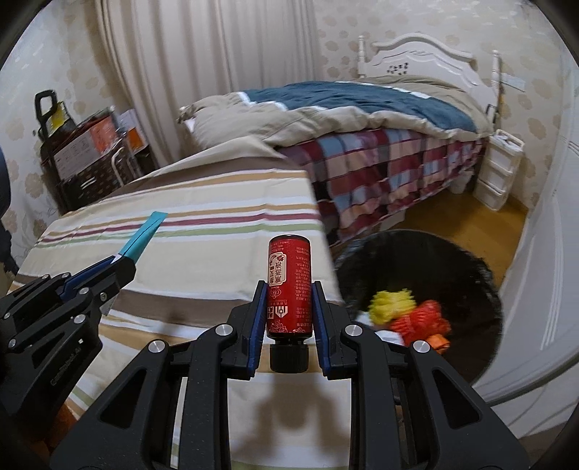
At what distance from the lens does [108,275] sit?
101 mm

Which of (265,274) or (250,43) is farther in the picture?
(250,43)

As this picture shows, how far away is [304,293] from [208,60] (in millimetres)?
2132

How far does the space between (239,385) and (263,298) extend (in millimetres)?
88

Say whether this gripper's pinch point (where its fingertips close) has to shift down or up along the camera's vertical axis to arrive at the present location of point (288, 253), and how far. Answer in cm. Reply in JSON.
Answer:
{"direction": "up", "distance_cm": 2.6}

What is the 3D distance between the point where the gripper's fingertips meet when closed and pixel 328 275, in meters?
0.081

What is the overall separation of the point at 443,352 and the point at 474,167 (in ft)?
5.422

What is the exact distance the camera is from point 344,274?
0.297 meters

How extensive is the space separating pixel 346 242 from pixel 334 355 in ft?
2.296

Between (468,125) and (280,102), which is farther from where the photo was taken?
(468,125)

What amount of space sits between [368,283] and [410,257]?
8.8 cm

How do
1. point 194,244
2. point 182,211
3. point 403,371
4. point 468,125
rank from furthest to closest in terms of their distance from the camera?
point 468,125, point 182,211, point 194,244, point 403,371

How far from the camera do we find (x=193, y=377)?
5.1cm

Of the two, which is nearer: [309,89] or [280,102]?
[280,102]

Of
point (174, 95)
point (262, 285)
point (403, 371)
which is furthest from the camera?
point (174, 95)

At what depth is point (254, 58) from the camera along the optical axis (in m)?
1.603

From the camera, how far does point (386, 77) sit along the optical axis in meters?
1.568

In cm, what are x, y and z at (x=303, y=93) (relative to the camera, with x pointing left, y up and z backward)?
(-6.9, 74.1, -101.2)

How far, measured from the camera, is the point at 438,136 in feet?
2.314

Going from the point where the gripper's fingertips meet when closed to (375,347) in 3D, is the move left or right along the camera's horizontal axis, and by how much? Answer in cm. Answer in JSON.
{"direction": "right", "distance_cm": 2.8}

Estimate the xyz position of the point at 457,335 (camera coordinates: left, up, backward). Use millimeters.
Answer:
(-274, -167, -259)

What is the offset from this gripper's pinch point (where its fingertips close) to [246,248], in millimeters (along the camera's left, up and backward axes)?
(48, 20, -109)

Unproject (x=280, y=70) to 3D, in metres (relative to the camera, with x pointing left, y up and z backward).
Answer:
(0.102, 1.636, -1.812)

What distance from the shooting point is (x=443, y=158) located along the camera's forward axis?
33.91 inches

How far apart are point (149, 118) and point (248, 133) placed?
1671 millimetres

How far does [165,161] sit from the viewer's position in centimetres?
172.8

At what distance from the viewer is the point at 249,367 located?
0.210ft
